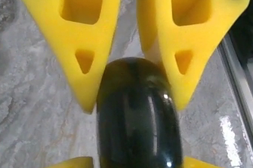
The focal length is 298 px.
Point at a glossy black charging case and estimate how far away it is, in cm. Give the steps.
Position in the image: (138, 137)
Endpoints: (98, 151), (181, 142)
Span in pixels = √((181 - 98)² + (151 - 142)²) = 83 px
Physical span ≈ 1.9 cm
Distance from the camera = focal length · physical span / span in pixels = 298 · 1.9 / 83 = 6.8 cm
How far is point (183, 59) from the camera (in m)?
0.081
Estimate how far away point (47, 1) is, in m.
0.072
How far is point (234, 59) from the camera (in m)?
0.388
